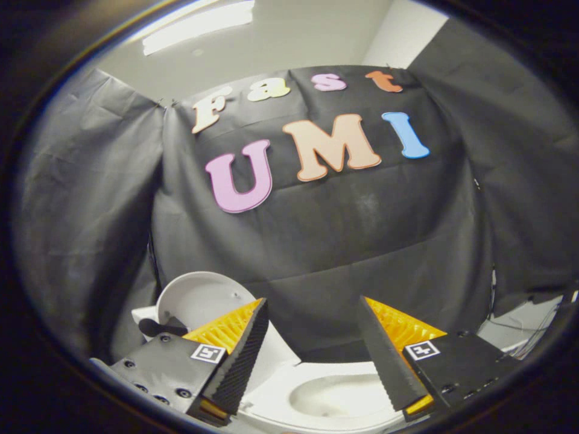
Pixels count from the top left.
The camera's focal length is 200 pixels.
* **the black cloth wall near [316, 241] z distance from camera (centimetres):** 70
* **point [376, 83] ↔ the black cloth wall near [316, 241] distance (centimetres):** 99
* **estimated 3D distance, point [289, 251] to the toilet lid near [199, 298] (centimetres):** 39
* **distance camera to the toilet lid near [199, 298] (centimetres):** 40
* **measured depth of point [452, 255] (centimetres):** 58
